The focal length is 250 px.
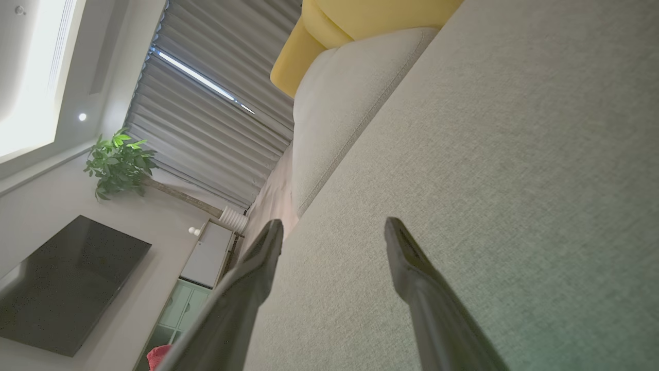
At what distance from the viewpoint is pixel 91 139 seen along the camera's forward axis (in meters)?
3.40

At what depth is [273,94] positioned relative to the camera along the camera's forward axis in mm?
3483

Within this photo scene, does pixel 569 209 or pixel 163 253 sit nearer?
pixel 569 209

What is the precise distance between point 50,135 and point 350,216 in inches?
156.15

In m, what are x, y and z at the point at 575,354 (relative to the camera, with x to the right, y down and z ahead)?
(0.103, 0.062, 0.100)

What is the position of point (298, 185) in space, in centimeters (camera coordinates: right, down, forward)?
(-8.8, -5.7, 71.7)

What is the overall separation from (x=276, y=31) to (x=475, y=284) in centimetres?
379.6

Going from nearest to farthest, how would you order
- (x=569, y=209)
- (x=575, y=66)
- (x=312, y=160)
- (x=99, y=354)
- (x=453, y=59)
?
(x=569, y=209), (x=575, y=66), (x=453, y=59), (x=312, y=160), (x=99, y=354)

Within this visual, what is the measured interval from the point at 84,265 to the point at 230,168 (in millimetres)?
2198

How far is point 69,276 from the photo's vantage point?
1.99m

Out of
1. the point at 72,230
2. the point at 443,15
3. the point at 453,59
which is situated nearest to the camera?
the point at 453,59

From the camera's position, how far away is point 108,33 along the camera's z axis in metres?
2.70

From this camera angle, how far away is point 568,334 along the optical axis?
0.10 metres

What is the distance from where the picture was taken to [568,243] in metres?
0.12

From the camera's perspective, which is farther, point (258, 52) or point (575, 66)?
point (258, 52)

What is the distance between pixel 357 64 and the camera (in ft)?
2.45

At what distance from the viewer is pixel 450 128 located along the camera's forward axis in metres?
0.22

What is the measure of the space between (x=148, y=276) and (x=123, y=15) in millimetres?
2959

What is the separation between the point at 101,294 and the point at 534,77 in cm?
289.5

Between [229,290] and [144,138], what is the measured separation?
14.817 feet

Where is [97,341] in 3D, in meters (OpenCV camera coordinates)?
(-1.799, 1.048, 1.876)

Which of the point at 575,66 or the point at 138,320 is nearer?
the point at 575,66

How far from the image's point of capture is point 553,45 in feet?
0.56
